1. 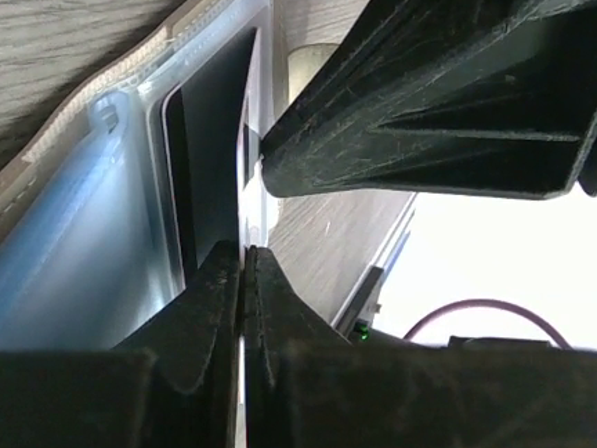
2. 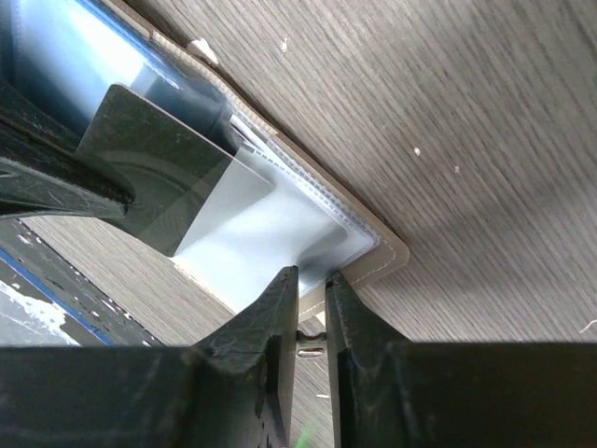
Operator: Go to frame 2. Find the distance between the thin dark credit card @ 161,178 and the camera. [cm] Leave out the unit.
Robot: 14.2
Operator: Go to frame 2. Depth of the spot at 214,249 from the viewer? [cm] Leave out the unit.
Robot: 16.6
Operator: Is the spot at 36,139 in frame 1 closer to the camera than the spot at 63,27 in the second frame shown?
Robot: Yes.
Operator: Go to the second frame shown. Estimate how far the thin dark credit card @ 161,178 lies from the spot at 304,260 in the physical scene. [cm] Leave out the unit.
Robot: 5.8
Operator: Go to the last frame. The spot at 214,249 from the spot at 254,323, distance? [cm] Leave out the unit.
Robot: 7.8
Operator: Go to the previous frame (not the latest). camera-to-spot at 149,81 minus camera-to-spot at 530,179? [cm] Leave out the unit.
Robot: -4.4
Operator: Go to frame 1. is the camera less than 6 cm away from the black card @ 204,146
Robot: No.
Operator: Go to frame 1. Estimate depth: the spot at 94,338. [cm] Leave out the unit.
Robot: 11.5
